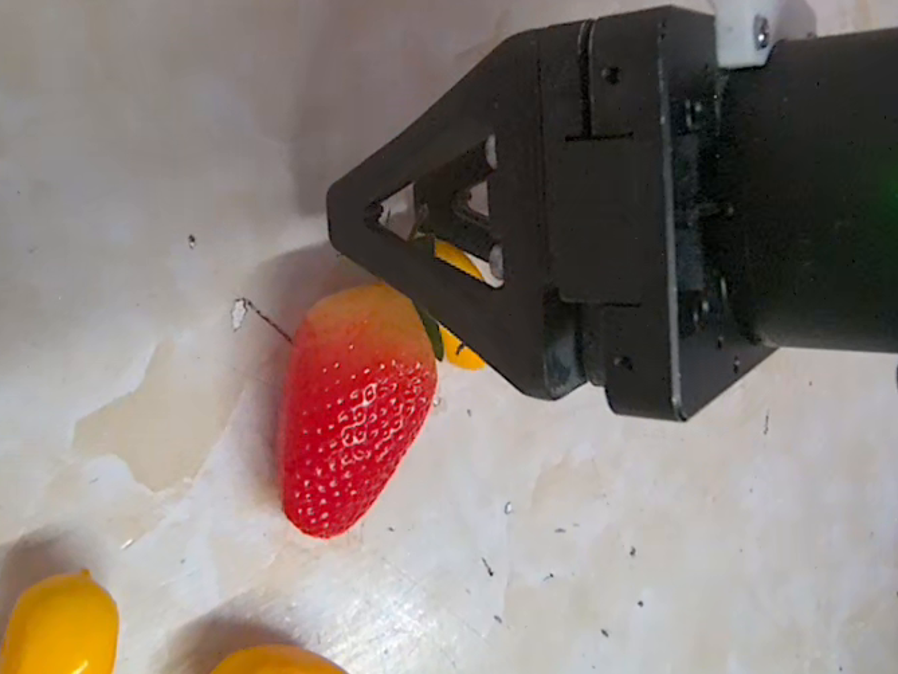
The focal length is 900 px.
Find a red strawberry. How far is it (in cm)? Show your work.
Pixel: (363, 373)
Edge pixels: (283, 397), (420, 426)
Apparent span = √((420 - 283)² + (426 - 397)²) = 140 px
Real span ≈ 3.4 cm
Depth = focal length · real span / apparent span = 900 · 3.4 / 140 = 21.9 cm
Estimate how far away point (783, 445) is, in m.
0.343
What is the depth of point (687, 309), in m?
0.158
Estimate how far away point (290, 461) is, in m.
0.218
